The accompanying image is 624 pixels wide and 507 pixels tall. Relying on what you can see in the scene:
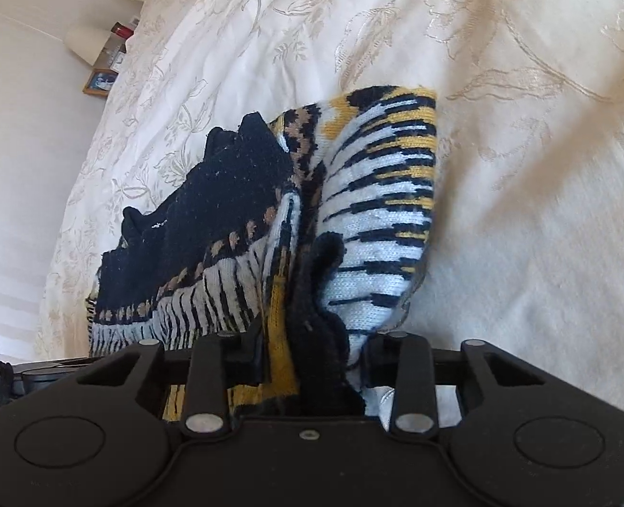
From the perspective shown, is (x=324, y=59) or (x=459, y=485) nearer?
(x=459, y=485)

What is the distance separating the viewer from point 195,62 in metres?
0.389

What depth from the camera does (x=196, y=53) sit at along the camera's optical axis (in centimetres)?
39.8

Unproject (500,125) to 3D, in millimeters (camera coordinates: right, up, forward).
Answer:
(71, 47, 113)

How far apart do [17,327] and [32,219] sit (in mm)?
486

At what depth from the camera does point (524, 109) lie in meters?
0.106

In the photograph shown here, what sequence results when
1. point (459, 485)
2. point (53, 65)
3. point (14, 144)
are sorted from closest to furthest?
point (459, 485) → point (14, 144) → point (53, 65)

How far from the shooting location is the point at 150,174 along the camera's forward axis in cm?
36.6

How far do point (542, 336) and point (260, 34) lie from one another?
0.293 metres

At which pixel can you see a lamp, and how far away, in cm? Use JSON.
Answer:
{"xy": [85, 40], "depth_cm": 131.7}

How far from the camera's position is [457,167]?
12.7 cm

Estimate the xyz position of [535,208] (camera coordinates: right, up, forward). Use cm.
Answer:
(7.4, 1.4, 10.1)

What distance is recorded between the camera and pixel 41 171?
128.1 cm

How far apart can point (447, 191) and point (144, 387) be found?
120 mm

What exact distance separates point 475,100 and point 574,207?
0.060 meters

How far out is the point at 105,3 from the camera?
1264 millimetres

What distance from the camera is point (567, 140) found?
92 mm

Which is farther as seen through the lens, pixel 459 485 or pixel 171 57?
pixel 171 57
